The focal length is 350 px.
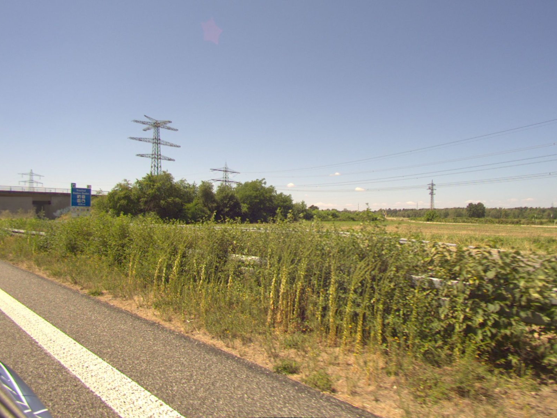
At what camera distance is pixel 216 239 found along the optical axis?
20.0ft

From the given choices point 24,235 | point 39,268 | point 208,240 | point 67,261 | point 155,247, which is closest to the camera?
point 208,240

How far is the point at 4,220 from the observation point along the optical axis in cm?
1988

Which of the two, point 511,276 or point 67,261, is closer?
point 511,276

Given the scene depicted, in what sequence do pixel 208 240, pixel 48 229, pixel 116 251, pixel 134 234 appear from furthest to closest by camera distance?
pixel 48 229 > pixel 134 234 > pixel 116 251 > pixel 208 240

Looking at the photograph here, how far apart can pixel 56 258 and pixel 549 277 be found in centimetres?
1226

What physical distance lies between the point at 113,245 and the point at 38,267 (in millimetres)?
2700

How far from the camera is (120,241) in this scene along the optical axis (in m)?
8.41

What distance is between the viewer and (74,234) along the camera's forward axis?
10.3 metres

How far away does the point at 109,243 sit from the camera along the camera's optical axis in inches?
338

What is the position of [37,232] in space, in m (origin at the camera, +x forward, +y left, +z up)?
(13.07, 8.89, -0.83)

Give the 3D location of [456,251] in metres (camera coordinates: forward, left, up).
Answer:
(3.82, -1.99, -0.46)

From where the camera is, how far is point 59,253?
1105 cm

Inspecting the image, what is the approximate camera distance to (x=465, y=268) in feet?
11.1

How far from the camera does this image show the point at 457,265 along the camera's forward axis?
364 centimetres

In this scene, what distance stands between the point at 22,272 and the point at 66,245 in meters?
1.38

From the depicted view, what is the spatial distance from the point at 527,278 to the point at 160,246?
6.34 m

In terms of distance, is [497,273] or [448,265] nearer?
[497,273]

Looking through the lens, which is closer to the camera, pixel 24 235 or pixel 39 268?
pixel 39 268

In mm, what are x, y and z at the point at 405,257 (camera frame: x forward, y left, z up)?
(3801, -1403, -518)

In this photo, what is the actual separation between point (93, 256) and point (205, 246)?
4.36m

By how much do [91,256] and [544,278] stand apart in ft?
32.1

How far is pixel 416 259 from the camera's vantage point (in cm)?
349
